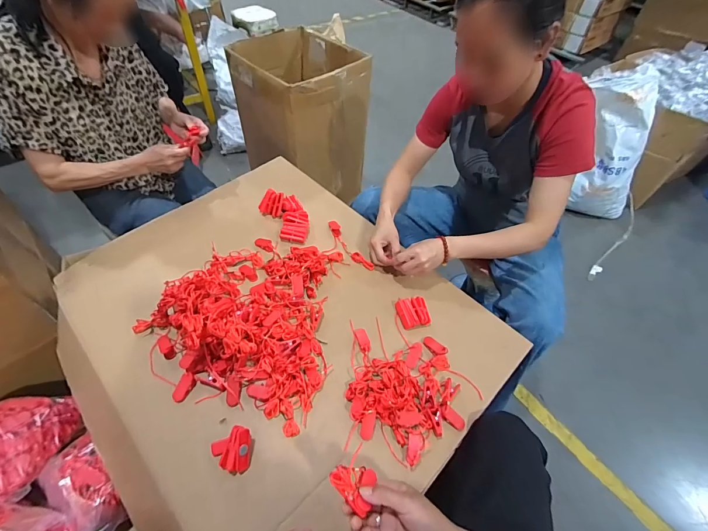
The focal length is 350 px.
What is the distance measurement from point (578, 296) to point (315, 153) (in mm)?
1204

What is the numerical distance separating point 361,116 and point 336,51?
0.776 feet

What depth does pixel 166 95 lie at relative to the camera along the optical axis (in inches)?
40.89

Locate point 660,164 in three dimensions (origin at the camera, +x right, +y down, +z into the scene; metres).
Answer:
(1.299, -0.430, 1.466)

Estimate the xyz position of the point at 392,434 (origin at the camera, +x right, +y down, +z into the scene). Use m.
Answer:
(0.066, 0.285, 0.585)

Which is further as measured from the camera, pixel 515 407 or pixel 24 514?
pixel 515 407

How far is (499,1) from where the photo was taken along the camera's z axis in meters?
0.53

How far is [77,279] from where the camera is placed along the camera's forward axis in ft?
2.42

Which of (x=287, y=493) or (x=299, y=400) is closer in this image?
(x=287, y=493)

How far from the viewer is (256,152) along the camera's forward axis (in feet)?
4.09

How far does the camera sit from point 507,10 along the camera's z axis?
0.53 meters

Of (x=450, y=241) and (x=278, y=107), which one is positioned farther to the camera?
(x=278, y=107)

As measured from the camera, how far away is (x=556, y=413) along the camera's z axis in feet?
4.54

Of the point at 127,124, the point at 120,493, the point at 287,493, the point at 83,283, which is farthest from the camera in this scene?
the point at 127,124

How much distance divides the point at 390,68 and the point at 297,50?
973 mm

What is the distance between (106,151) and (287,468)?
882 mm

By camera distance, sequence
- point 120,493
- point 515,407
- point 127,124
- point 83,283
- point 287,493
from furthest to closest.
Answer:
point 515,407
point 127,124
point 83,283
point 120,493
point 287,493

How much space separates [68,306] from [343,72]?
913mm

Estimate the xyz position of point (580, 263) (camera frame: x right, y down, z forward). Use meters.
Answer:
(0.977, -0.009, 1.492)

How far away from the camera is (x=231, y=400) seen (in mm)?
600

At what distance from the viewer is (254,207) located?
0.90 m

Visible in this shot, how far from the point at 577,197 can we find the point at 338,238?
4.156 ft

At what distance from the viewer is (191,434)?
56.3 cm
